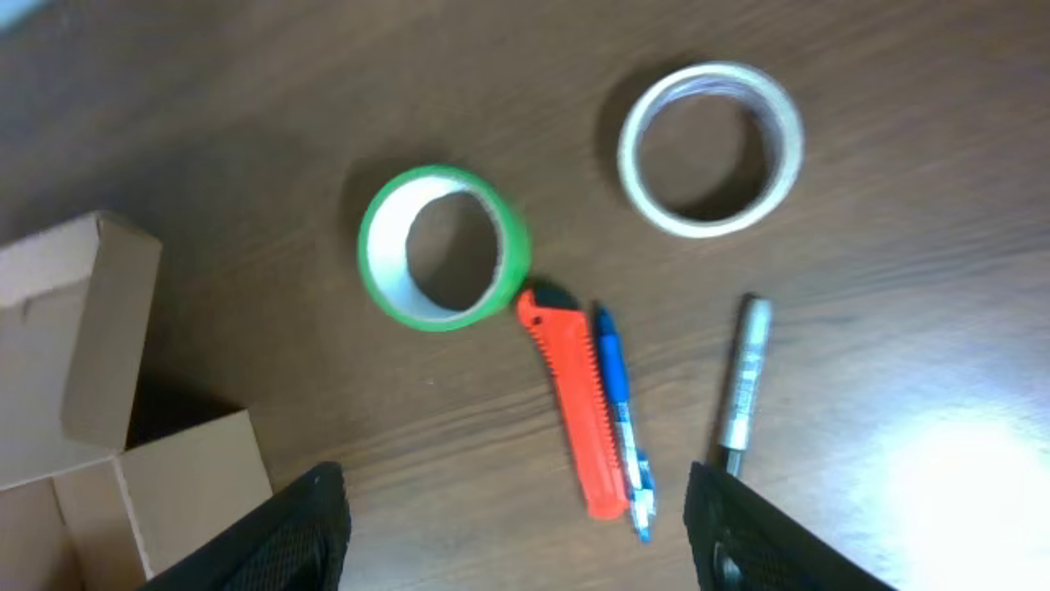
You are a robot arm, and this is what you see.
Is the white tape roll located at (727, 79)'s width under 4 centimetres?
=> Nope.
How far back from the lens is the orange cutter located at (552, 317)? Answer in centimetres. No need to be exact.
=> It's 32 centimetres away.
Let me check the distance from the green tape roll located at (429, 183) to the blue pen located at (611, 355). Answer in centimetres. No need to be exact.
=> roughly 14 centimetres
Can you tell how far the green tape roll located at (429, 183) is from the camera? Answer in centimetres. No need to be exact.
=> Maybe 30 centimetres.
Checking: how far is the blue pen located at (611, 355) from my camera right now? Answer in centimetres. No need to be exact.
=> About 31 centimetres from the camera.
